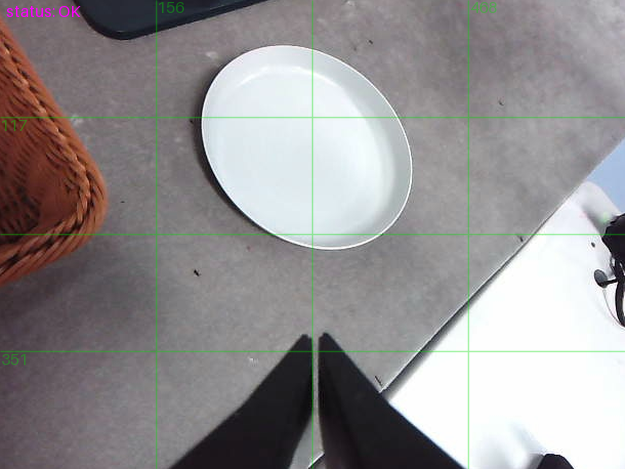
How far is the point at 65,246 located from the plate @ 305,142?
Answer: 0.215m
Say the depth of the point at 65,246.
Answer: 0.246m
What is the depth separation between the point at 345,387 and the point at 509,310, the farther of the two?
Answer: 0.339m
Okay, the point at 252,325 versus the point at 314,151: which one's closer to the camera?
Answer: the point at 252,325
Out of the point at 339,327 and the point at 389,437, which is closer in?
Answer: the point at 389,437
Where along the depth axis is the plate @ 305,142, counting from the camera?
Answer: 0.401m
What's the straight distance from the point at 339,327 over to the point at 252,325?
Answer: 0.069m
